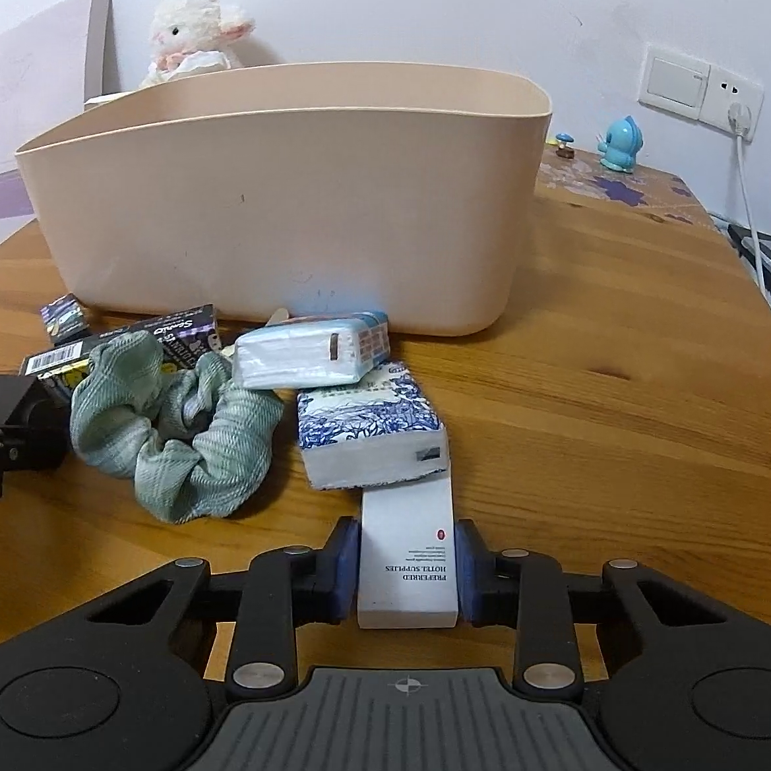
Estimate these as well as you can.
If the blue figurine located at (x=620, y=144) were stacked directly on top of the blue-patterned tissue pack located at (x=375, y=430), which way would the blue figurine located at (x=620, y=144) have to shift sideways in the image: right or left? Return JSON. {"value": "left"}
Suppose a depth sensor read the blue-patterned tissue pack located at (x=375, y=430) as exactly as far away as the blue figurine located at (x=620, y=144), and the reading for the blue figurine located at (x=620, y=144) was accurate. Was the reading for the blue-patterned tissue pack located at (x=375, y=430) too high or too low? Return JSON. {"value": "too high"}
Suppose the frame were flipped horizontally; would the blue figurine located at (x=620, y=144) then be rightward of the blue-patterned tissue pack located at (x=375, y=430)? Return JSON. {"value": "no"}
